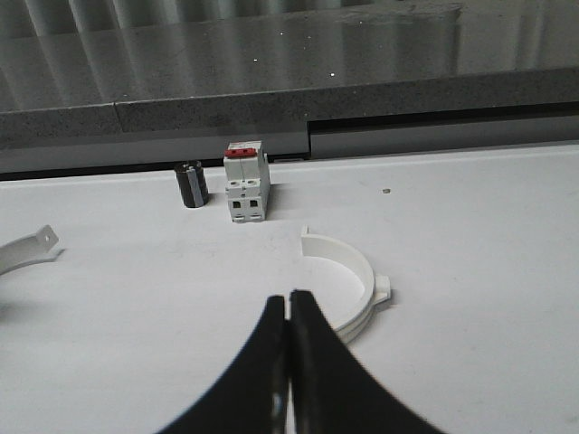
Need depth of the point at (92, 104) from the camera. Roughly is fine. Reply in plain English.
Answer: The image puts the point at (92, 104) at a depth of 543 mm.
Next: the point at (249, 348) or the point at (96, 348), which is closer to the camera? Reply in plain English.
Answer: Weighing the point at (249, 348) against the point at (96, 348) for camera distance, the nearer is the point at (249, 348).
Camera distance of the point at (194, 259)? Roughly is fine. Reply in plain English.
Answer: The distance from the camera to the point at (194, 259) is 423 mm.
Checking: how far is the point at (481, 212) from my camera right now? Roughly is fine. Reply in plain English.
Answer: The point at (481, 212) sits 437 mm from the camera.
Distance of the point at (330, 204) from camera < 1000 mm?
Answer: Yes.
